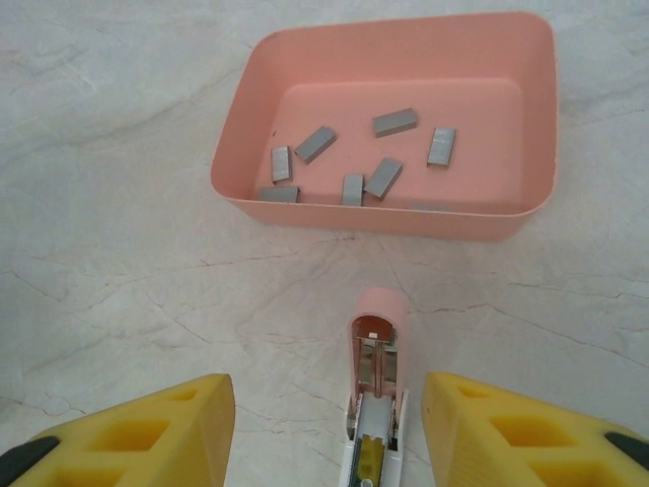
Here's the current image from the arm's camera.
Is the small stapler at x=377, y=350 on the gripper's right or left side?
right
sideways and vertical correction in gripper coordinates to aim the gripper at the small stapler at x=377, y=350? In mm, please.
right 21, down 36
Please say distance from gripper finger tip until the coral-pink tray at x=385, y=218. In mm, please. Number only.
129
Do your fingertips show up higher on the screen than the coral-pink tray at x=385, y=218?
no
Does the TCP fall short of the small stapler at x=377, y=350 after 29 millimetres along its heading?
yes
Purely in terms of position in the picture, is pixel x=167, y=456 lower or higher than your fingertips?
lower
